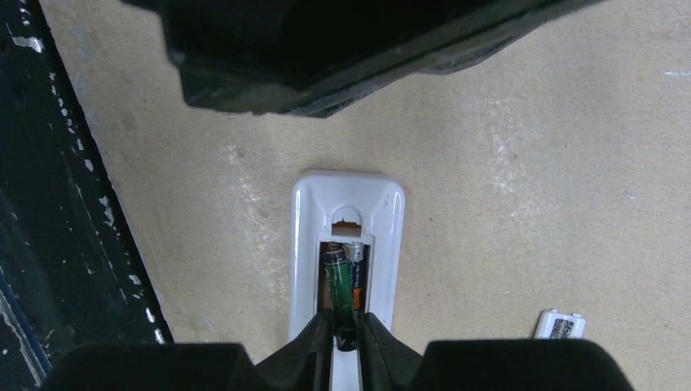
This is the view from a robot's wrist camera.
what depth is point (256,179) at
Report lengths in mm. Return JSON.
Answer:
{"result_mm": 160}
Point (644,100) from point (256,179), distance (mm)? Return JSON.
Answer:
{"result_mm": 171}
need distance point (70,105) to point (628,242)
Report lengths in mm. Return JSON.
Answer:
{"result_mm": 263}
Estimate the real-world distance between point (58,314) and point (471,185). Report lengths in mm. Return JSON.
Answer:
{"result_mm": 217}
How far does point (90,111) lie from the point of view of this shot (mm)? Return JSON.
Answer:
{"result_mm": 148}
Work out how far point (471,185) is from the camera's viewpoint. Report lengths in mm. Return JSON.
Answer:
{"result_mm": 162}
camera to point (644,100) distance pls
Report lengths in mm. Return JSON.
Answer:
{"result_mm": 148}
